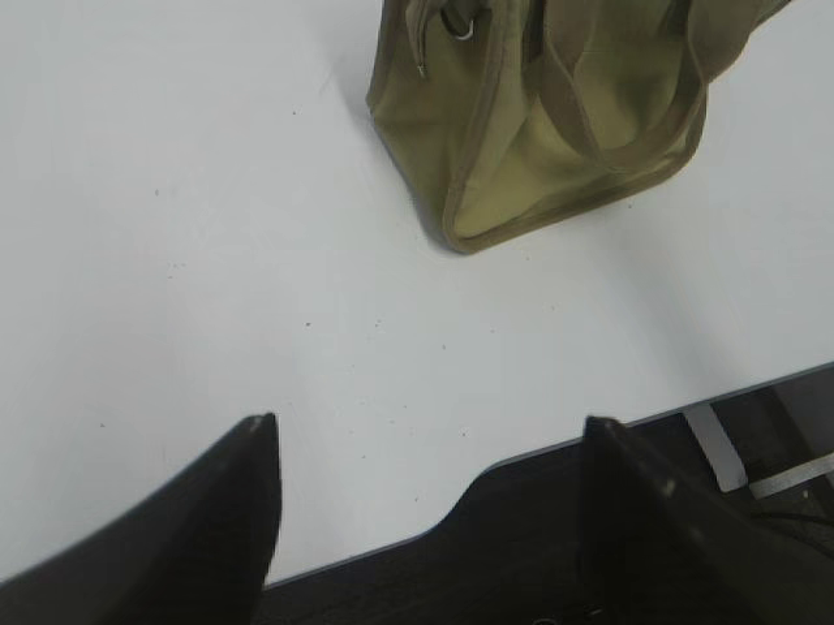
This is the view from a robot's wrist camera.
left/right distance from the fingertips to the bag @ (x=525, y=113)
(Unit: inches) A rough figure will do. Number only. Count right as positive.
+2
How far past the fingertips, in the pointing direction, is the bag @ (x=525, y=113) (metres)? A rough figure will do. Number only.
0.29
